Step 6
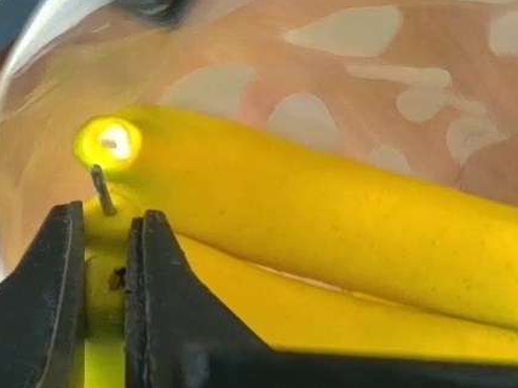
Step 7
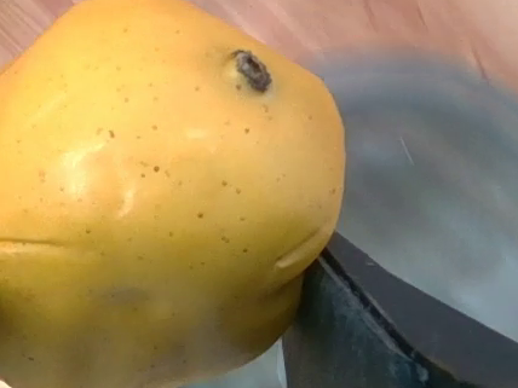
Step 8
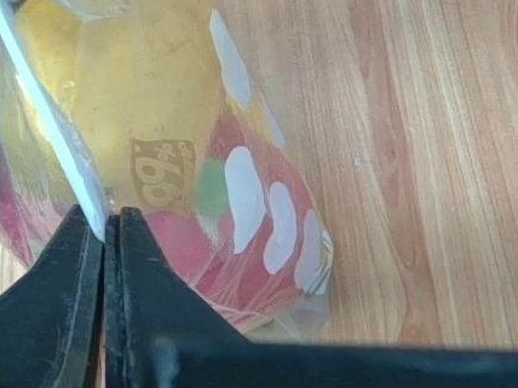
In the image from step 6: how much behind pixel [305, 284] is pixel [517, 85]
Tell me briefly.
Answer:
From the viewpoint, pixel [517, 85] is farther than pixel [305, 284] by approximately 18.6 cm.
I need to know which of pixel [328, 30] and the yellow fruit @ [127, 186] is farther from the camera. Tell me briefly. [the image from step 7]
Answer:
Comparing the yellow fruit @ [127, 186] and pixel [328, 30], the more distant object is pixel [328, 30].
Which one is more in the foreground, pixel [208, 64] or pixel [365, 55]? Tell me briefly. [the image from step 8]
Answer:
Depth-wise, of pixel [208, 64] and pixel [365, 55], the nearer is pixel [208, 64].
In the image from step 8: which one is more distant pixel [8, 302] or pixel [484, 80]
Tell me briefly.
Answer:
Checking pixel [8, 302] against pixel [484, 80], the farther from the camera turns out to be pixel [484, 80].
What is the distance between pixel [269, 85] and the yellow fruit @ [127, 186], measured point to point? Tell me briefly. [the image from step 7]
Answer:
Pixel [269, 85] and the yellow fruit @ [127, 186] are 2.6 cm apart.
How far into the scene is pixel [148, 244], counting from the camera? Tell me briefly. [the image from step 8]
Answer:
The range from the camera to pixel [148, 244] is 12.4 cm.
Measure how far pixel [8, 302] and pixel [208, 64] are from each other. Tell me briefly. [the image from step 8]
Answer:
Going straight from pixel [8, 302] to pixel [208, 64] covers 11.7 cm.
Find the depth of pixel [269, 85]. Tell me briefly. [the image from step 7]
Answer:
Measured from the camera, pixel [269, 85] is 11.3 cm away.
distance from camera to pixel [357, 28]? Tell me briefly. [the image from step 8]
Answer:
Along the camera's viewing axis, pixel [357, 28] is 39.0 cm out.
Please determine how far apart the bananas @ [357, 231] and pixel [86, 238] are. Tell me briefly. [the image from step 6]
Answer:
The bananas @ [357, 231] and pixel [86, 238] sit about 6.5 cm from each other.
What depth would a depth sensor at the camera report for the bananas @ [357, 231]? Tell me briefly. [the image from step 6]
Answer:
In camera coordinates, the bananas @ [357, 231] has a depth of 17.5 cm.
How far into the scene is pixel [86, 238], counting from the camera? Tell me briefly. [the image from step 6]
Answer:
Along the camera's viewing axis, pixel [86, 238] is 13.4 cm out.
